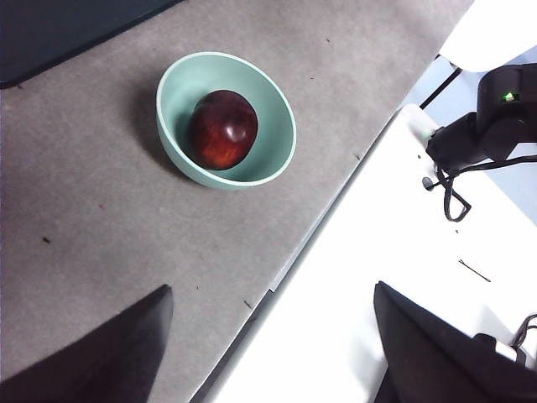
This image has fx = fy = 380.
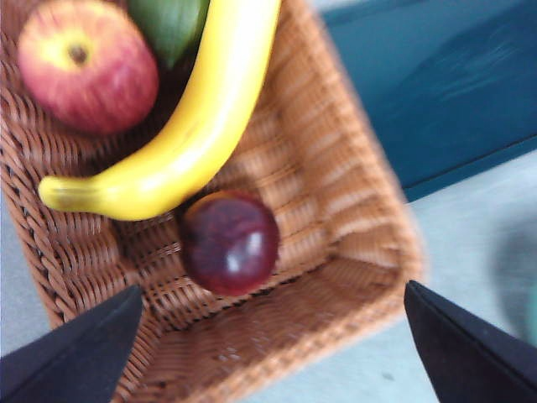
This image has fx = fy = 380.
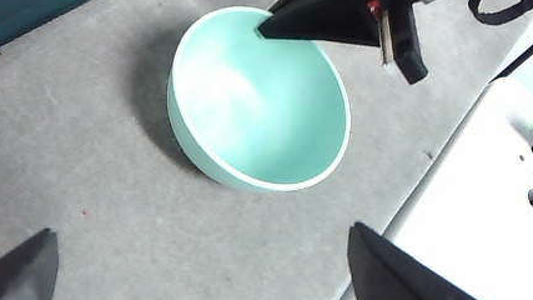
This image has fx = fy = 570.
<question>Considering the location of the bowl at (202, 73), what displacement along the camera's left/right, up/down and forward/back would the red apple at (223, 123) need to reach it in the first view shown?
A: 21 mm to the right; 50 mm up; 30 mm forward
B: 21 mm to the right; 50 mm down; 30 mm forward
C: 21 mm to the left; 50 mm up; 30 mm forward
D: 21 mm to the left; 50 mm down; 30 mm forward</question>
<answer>C</answer>
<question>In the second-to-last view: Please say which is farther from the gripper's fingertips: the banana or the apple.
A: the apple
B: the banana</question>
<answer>A</answer>
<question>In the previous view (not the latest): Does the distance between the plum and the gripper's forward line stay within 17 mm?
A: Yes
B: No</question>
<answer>B</answer>
